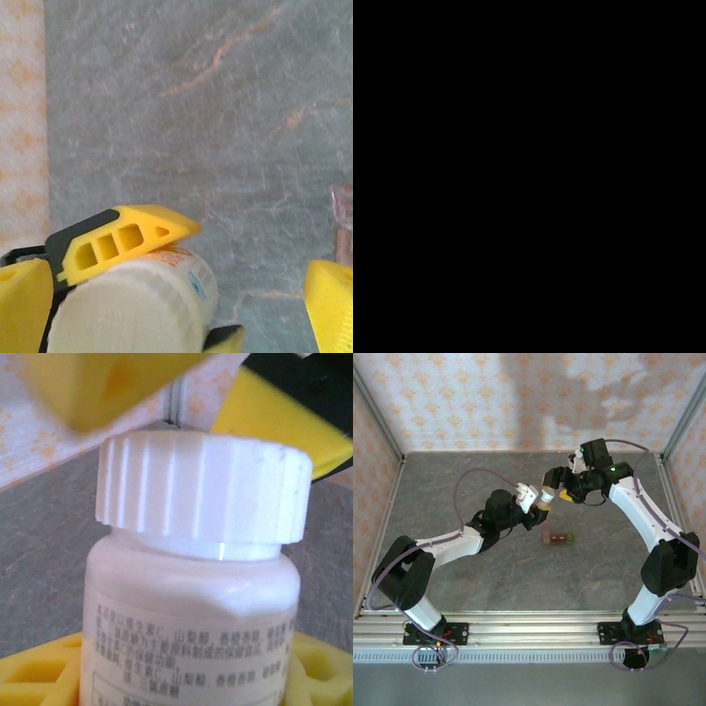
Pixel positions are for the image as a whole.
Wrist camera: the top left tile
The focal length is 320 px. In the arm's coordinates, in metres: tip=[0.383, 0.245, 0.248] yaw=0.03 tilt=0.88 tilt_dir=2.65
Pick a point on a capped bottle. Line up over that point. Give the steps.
Capped bottle: pixel (132, 313)
Going straight down, the gripper lands at: (178, 275)
Error right in the picture ≈ -0.005 m
Error up in the picture ≈ -0.009 m
Picture right, in the arm's axes = (cos(yaw), sin(yaw)) = (cos(0.03), sin(0.03)) = (1.000, 0.030)
Picture up, in the arm's axes = (-sin(yaw), cos(yaw)) = (-0.030, 1.000)
Move = error right * picture right + error up * picture up = -0.005 * (1.000, 0.030) + (-0.009) * (-0.030, 1.000) = (-0.005, -0.009) m
New position = tip + move = (0.383, 0.245) + (-0.005, -0.009) = (0.378, 0.236) m
Distance to move = sqrt((-0.005)^2 + (-0.009)^2) = 0.010 m
Lined up to begin with (within 0.02 m)? 0.010 < 0.02, so yes
